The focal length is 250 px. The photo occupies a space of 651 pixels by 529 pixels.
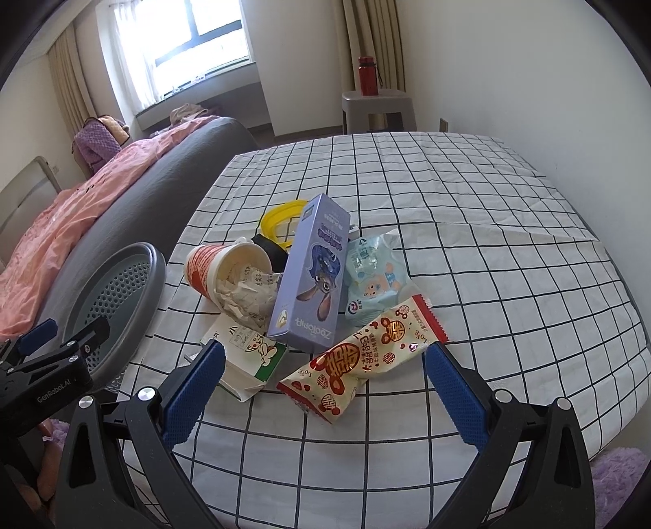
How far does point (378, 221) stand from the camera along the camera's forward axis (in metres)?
0.302

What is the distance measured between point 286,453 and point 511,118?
2.992 feet

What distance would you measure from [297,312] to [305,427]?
9.1cm

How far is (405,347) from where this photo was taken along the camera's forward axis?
172 millimetres

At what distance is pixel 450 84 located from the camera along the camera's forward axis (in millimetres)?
796

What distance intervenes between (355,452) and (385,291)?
0.131 metres

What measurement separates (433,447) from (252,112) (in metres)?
2.619

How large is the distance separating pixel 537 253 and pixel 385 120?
1.099 metres

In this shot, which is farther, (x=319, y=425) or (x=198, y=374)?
(x=319, y=425)

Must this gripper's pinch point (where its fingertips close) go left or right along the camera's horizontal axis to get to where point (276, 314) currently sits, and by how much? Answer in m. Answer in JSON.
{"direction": "left", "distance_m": 0.040}

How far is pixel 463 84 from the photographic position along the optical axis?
2.273 ft

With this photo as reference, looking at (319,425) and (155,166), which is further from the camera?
(155,166)

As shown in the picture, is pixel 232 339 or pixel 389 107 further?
pixel 389 107

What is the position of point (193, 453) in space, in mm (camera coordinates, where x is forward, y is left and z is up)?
(149, 114, -156)

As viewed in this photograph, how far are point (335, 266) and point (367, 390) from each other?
0.360ft

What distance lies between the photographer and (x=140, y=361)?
212 millimetres

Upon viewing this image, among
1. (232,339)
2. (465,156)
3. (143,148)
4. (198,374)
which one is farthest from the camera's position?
(143,148)

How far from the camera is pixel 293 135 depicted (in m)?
1.861

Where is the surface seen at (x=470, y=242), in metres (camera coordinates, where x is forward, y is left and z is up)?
(0.263, -0.173, 0.036)

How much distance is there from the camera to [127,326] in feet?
0.719

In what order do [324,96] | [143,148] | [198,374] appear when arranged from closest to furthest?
[198,374] < [143,148] < [324,96]

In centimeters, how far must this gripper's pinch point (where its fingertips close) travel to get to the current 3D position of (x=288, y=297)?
6.9

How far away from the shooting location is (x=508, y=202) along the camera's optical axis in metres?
0.303

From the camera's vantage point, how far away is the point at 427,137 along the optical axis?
493mm

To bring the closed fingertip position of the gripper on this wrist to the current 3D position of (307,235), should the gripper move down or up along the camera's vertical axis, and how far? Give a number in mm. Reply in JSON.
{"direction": "up", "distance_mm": 69}

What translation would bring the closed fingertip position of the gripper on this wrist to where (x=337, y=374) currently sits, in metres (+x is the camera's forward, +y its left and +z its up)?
(0.043, -0.007, -0.038)

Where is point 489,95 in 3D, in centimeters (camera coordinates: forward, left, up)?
(55.6, -56.4, 60.7)
